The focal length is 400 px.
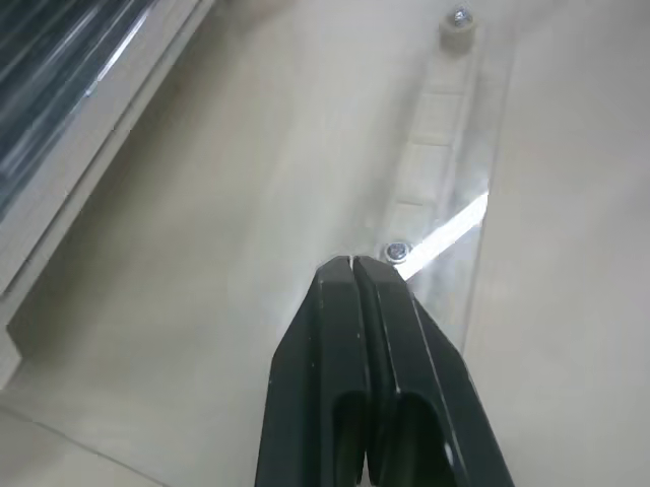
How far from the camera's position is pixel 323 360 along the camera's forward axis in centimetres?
6.0

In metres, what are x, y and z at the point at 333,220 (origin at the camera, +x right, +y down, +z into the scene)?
(0.003, -0.008, 0.139)

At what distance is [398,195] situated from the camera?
5.37 inches

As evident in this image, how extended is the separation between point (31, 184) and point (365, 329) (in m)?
0.107

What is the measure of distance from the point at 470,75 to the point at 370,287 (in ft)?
0.376

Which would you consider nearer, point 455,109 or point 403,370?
point 403,370

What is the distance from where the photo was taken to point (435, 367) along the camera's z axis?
62mm

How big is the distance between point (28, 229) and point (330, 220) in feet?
0.299

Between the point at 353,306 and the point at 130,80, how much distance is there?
0.126m

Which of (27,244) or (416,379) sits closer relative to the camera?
(416,379)

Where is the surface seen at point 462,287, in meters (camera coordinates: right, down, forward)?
(0.039, 0.012, 0.115)

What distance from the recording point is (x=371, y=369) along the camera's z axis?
62 millimetres

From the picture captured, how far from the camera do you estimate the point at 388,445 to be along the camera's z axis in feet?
0.200

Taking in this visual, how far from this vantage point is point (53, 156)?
0.386 feet

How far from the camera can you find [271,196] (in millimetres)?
152

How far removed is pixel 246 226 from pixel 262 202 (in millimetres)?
12

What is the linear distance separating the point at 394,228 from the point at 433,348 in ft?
0.220

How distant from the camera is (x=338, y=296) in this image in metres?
0.073

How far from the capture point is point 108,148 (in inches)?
5.42

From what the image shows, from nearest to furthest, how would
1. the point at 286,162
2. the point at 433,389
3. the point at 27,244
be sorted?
the point at 433,389, the point at 27,244, the point at 286,162

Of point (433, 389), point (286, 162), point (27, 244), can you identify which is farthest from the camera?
point (286, 162)

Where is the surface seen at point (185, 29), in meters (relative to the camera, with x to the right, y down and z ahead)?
(-0.059, -0.092, 0.169)

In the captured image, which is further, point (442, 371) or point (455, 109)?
point (455, 109)
